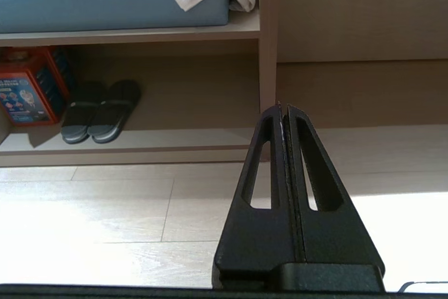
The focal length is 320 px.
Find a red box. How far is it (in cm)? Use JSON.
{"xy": [19, 81], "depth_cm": 87.8}
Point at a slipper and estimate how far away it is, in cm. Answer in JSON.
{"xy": [122, 97], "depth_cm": 102.6}
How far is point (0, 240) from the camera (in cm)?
80.6
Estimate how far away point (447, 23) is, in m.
1.174
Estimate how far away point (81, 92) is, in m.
1.044
